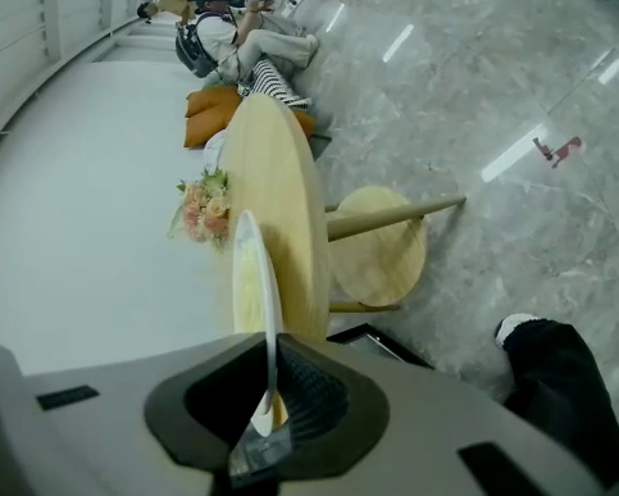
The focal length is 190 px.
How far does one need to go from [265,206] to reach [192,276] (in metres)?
0.973

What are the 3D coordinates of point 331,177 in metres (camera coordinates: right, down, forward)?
(0.133, -0.408, 1.099)

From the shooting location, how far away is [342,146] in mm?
999

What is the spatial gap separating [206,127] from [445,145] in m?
1.494

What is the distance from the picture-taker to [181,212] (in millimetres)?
337

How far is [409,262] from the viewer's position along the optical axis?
1.639 ft

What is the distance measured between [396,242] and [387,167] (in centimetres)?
45.3

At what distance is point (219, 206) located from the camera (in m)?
0.325

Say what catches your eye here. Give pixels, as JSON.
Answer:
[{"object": "plate", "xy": [256, 290]}]

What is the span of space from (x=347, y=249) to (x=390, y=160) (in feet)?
1.499

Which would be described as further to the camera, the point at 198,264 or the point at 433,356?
the point at 198,264

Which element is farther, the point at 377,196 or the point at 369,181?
the point at 369,181

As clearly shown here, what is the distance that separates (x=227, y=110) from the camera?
1.222m

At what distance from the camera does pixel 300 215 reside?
12.9 cm

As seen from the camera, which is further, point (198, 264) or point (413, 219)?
point (198, 264)

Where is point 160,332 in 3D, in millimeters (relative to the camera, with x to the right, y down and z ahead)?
(-707, 426, 735)

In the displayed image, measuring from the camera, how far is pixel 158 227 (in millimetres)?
907

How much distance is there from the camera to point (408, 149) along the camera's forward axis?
72.3cm
